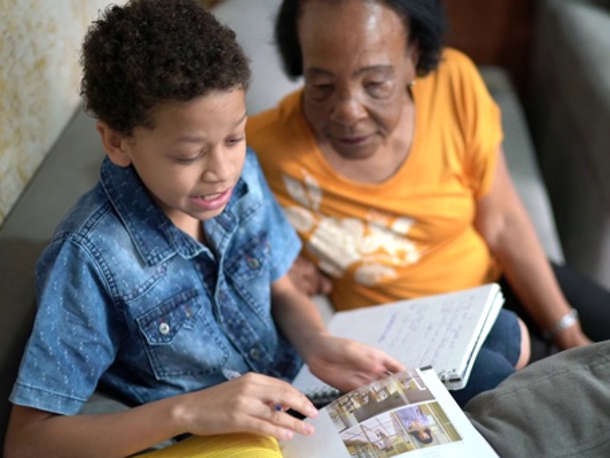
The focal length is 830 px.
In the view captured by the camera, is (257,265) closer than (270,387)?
No

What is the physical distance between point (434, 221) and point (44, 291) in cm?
67

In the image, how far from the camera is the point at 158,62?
0.86 m

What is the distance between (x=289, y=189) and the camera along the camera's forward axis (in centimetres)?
134

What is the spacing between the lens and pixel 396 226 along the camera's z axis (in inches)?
53.9

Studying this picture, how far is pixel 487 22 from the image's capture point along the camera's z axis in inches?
94.4

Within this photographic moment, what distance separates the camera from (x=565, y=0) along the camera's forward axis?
2.22m

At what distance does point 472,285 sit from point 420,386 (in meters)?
0.49

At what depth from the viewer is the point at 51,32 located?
1.39 meters

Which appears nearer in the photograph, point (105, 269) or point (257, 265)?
point (105, 269)

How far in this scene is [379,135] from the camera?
1300 mm

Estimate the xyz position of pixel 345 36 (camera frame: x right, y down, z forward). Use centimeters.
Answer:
(6, -27, 118)

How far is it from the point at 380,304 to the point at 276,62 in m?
0.60

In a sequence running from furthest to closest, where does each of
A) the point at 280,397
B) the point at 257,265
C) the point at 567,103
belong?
the point at 567,103
the point at 257,265
the point at 280,397

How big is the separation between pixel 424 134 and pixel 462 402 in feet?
1.47

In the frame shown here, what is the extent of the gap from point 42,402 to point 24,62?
586mm

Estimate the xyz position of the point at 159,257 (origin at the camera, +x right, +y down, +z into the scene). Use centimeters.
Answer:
(-17, 3, 102)

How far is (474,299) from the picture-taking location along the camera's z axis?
3.96ft

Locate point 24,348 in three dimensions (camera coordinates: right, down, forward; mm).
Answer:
(-336, 144, 1021)

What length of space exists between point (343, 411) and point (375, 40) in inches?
21.2

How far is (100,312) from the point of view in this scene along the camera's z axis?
0.97 m

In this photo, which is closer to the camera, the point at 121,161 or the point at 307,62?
the point at 121,161

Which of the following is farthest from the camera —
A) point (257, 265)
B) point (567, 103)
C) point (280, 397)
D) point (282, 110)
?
point (567, 103)
